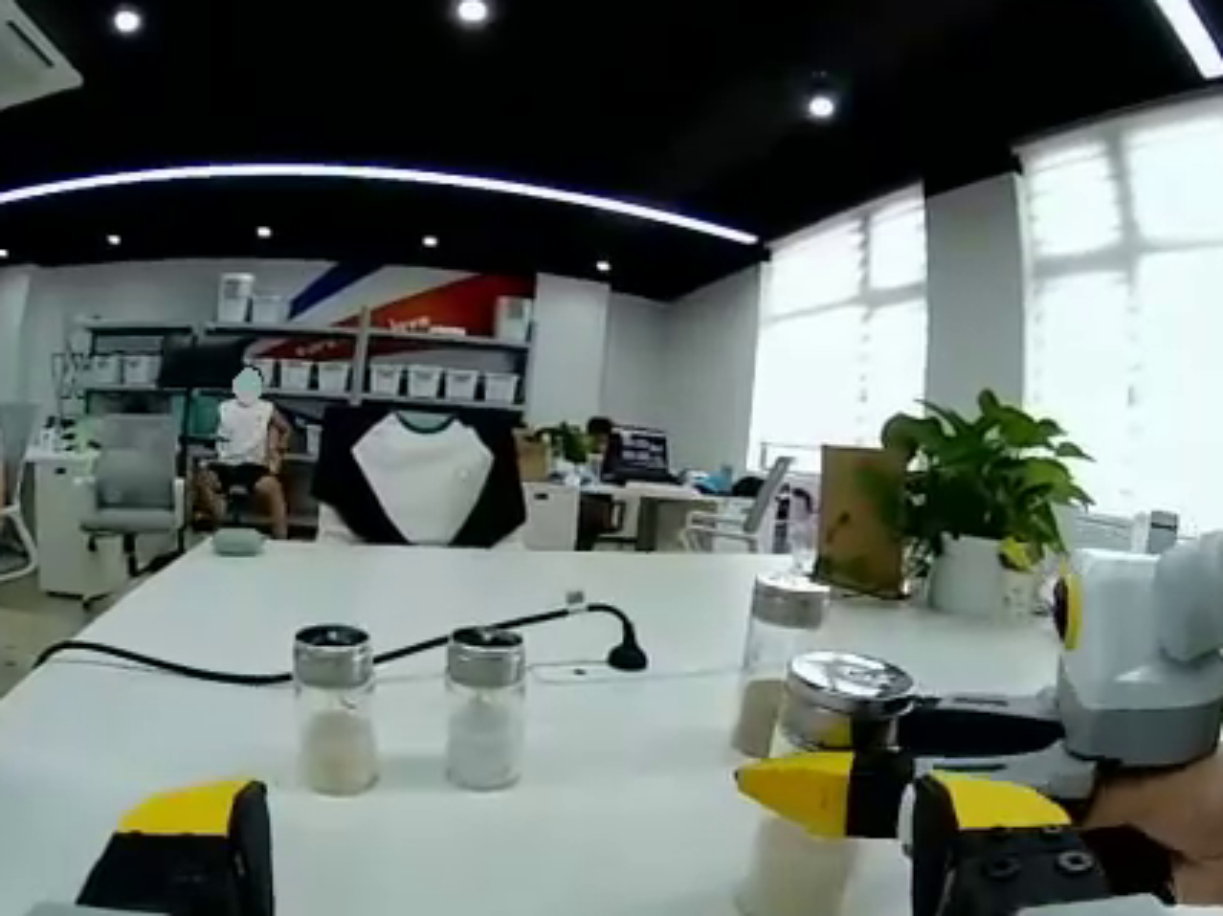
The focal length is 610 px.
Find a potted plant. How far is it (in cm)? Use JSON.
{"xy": [989, 478], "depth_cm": 76.9}
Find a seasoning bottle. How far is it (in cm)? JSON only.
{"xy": [331, 664], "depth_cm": 28.1}
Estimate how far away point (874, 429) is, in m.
3.087
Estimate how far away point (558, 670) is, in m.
0.520
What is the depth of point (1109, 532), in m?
1.564
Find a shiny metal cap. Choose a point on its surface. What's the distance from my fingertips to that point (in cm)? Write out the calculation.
Where the fingertips would meet: pixel (585, 756), depth ≈ 12.4 cm
Shiny metal cap: pixel (483, 656), depth ≈ 31.1 cm
Forward = object depth - fingertip depth = 31.1 - 12.4 = 18.7 cm
Right of the fingertips ≈ -5.8 cm
Down from the fingertips ≈ 2.0 cm
Straight-line distance = √(forward² + right² + down²) = √(18.7² + (-5.8)² + 2.0²) = 19.7 cm
